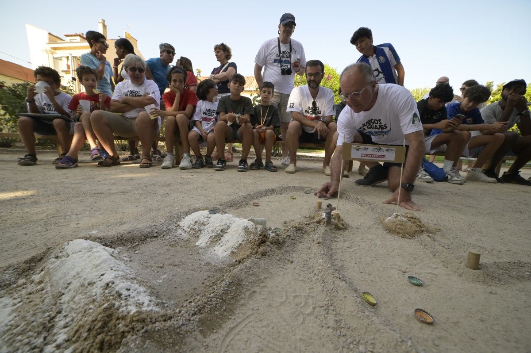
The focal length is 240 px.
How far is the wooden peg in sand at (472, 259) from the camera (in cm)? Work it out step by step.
Edge pixels: (474, 251), (471, 269)
True span ~ 9.5 cm
Apparent span = sqrt((474 - 471)**2 + (269 - 251)**2) = 18 px
Depth = focal length * true span / apparent span = 240 * 9.5 / 18 = 126.7 cm
